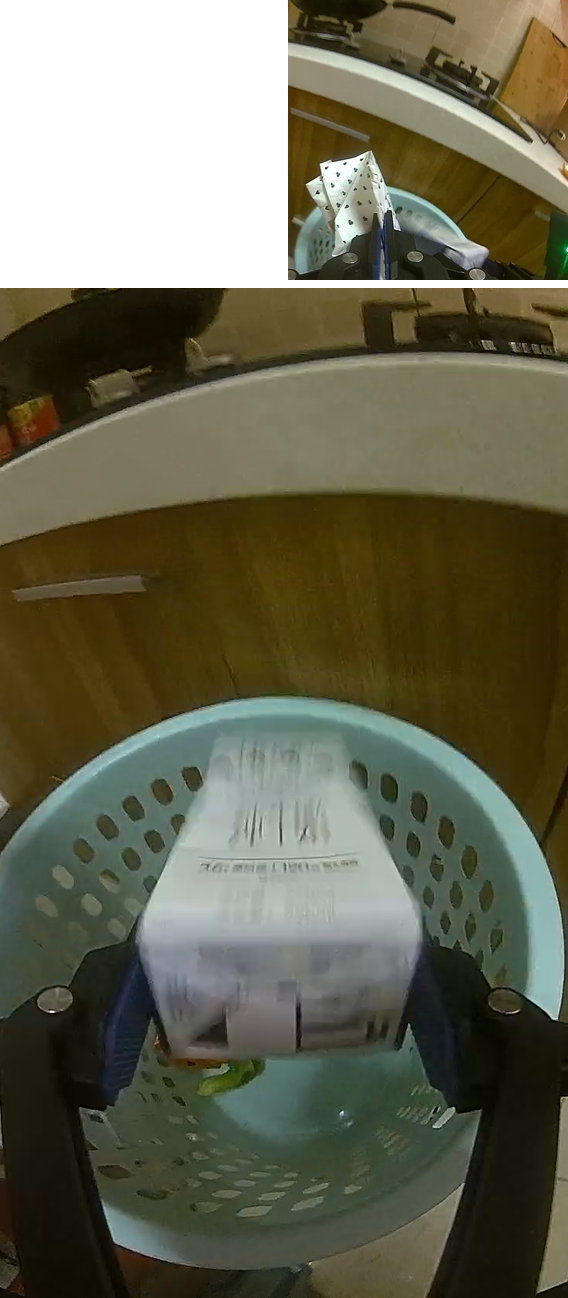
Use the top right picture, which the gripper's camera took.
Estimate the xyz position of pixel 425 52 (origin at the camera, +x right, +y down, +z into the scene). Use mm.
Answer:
(4, -369, 782)

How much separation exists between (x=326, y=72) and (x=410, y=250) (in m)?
0.25

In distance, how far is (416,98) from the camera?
0.26m

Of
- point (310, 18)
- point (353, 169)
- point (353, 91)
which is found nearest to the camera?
point (353, 169)

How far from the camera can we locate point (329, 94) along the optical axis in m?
0.26

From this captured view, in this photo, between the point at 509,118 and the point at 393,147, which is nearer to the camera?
the point at 393,147

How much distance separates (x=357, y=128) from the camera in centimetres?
29.8

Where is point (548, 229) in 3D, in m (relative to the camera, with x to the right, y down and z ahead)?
(0.333, 0.212, 0.414)

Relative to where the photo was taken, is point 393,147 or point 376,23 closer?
point 393,147

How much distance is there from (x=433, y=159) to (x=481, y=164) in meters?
0.08

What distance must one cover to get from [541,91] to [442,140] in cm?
74.3

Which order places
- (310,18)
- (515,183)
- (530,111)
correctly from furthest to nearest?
(530,111) > (310,18) > (515,183)

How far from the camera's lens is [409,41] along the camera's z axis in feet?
2.49

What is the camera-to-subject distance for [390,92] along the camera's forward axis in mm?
255

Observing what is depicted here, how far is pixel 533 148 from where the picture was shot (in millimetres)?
373

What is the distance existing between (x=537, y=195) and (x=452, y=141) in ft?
0.76

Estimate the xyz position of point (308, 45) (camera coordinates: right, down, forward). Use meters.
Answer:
(-0.211, -0.191, 0.297)

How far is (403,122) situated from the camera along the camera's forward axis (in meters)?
0.28

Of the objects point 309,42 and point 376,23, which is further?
point 376,23

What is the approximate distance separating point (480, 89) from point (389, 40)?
1.443ft

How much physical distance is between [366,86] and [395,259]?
0.23m

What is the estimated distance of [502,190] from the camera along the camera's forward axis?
0.35 meters

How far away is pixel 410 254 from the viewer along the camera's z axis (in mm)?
71
